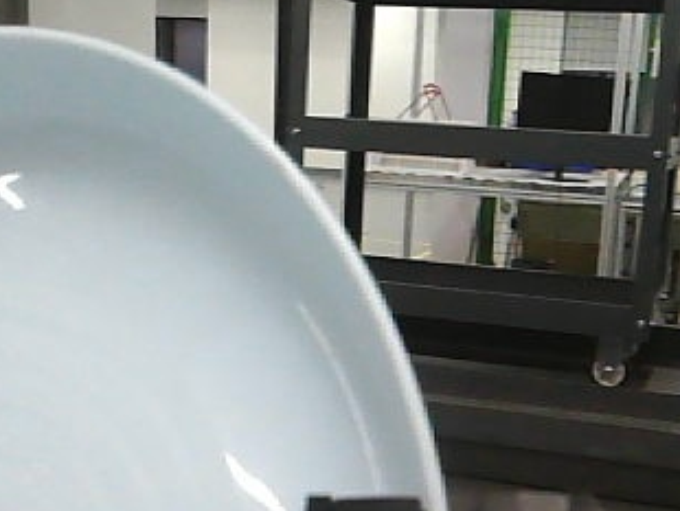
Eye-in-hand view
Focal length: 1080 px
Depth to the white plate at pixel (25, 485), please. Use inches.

Roughly 6.8 inches from the viewpoint.

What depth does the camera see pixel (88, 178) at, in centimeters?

18.3 centimeters from the camera.

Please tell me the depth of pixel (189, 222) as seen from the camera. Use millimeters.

Estimated at 174 millimeters.

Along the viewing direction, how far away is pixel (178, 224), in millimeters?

The depth is 176 millimeters.

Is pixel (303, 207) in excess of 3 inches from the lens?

yes

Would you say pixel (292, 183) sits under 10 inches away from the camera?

yes

